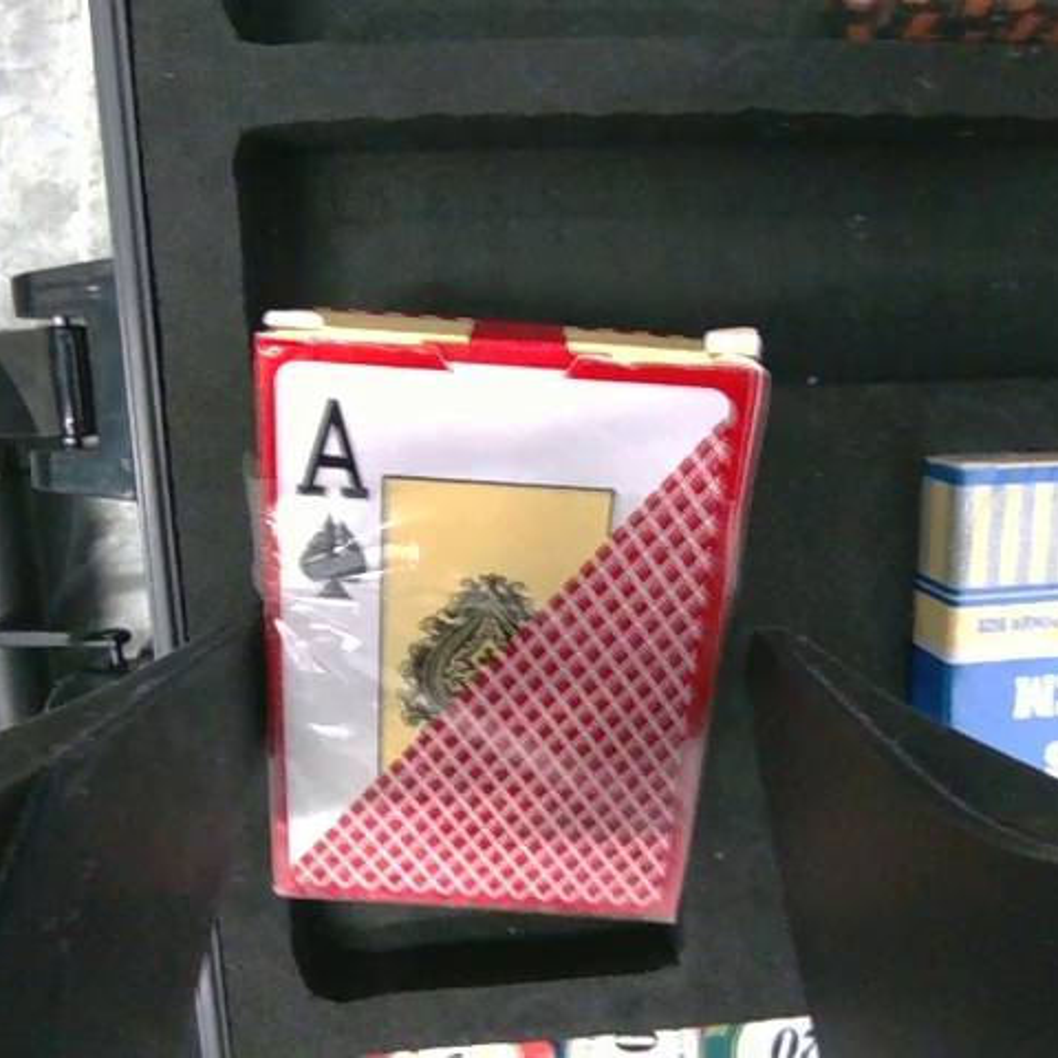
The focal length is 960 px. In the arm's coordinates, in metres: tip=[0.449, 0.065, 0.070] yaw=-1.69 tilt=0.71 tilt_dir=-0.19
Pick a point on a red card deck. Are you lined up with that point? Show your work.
Red card deck: at (508, 463)
Going straight down, the gripper lands at: (505, 644)
Error right in the image ≈ 0.000 m
Error up in the image ≈ 0.030 m
Image right, in the arm's axes = (cos(yaw), sin(yaw)) = (cos(-1.69), sin(-1.69)) = (-0.119, -0.993)
Image up, in the arm's axes = (-sin(yaw), cos(yaw)) = (0.993, -0.119)
Move = error right × image right + error up × image up = 0.000 × (-0.119, -0.993) + 0.030 × (0.993, -0.119) = (0.030, -0.004) m
Goal = tip + move = (0.449, 0.065) + (0.030, -0.004) = (0.479, 0.061) m
Length of the move = √(0.030² + (-0.004)²) = 0.030 m
Lined up (within 0.02 m)? 0.030 ≥ 0.02, so no
